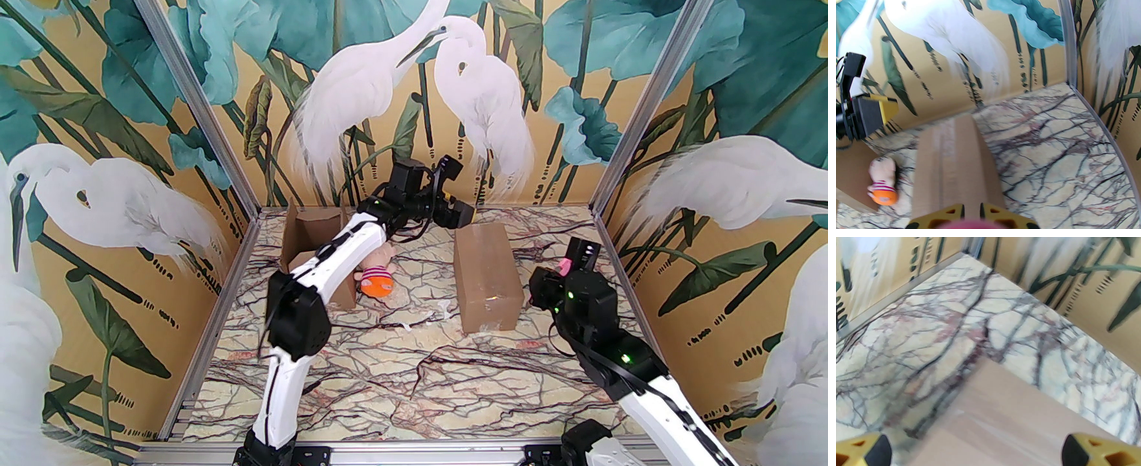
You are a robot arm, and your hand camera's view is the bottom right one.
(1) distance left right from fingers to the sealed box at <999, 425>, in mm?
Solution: 27 to the right
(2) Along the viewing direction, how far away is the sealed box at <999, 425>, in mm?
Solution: 194
